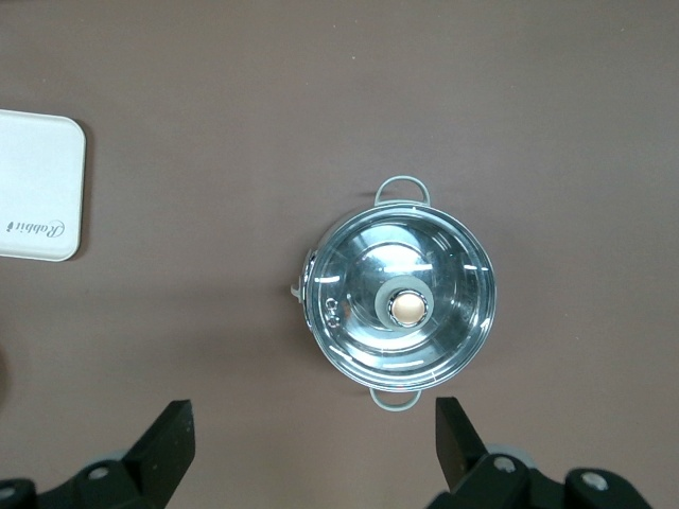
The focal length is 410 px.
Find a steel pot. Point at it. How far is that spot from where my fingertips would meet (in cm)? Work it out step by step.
Where the fingertips would meet: at (315, 405), depth ≈ 16.4 cm
Steel pot: at (399, 308), depth ≈ 46.7 cm
Forward = object depth − fingertip depth = 46.7 − 16.4 = 30.3 cm
Right of the fingertips ≈ 7.6 cm
Down from the fingertips ≈ -0.1 cm
Total distance = √(forward² + right² + down²) = √(30.3² + 7.6² + (-0.1)²) = 31.2 cm
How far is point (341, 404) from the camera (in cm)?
66.3
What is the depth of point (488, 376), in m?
0.663
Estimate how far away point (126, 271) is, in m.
0.639
